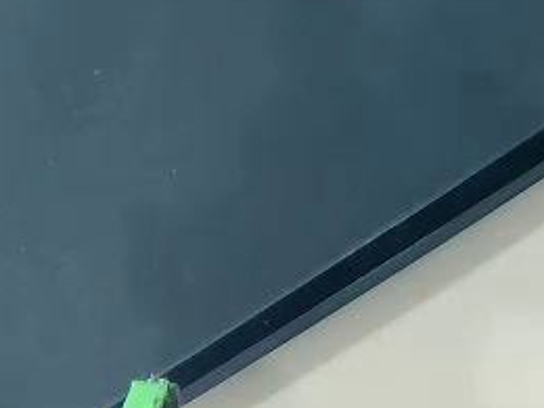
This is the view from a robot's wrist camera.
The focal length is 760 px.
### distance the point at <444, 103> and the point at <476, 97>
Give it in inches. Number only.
0.4

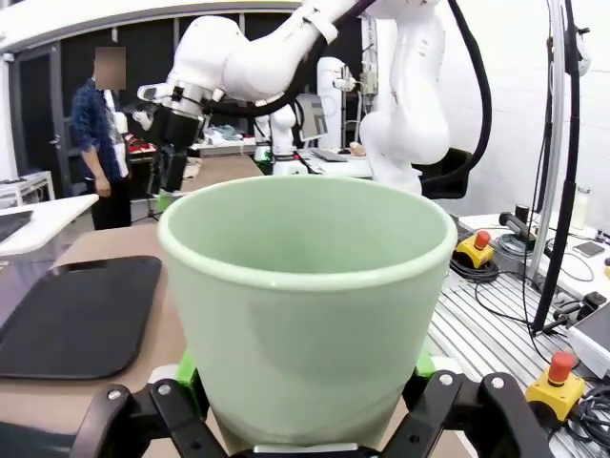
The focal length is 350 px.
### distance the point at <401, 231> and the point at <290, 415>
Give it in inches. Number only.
2.7

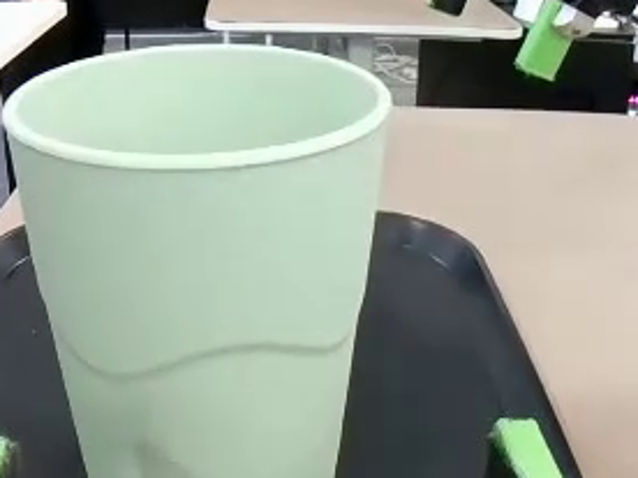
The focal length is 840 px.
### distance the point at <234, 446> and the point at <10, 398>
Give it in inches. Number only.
7.1

